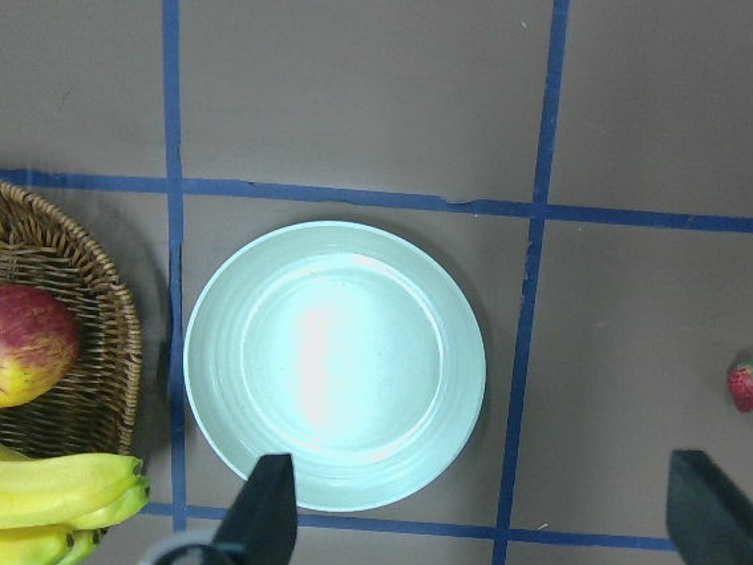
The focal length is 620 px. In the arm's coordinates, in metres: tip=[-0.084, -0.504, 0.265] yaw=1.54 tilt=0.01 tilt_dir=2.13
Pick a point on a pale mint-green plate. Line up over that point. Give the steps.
Pale mint-green plate: pixel (335, 351)
Going straight down, the gripper lands at: (457, 302)
Offset right in the image ≈ -0.083 m
Offset up in the image ≈ -0.036 m
Image right, in the arm's axes = (cos(yaw), sin(yaw)) = (cos(1.54), sin(1.54)) = (0.031, 1.000)
Image up, in the arm's axes = (-sin(yaw), cos(yaw)) = (-1.000, 0.031)
Move = offset right * image right + offset up * image up = -0.083 * (0.031, 1.000) + (-0.036) * (-1.000, 0.031) = (0.033, -0.084) m
New position = tip + move = (-0.084, -0.504) + (0.033, -0.084) = (-0.051, -0.588) m
Distance to move = sqrt(0.033^2 + (-0.084)^2) = 0.090 m
Lined up before the move (within 0.02 m)? 0.090 >= 0.02, so no
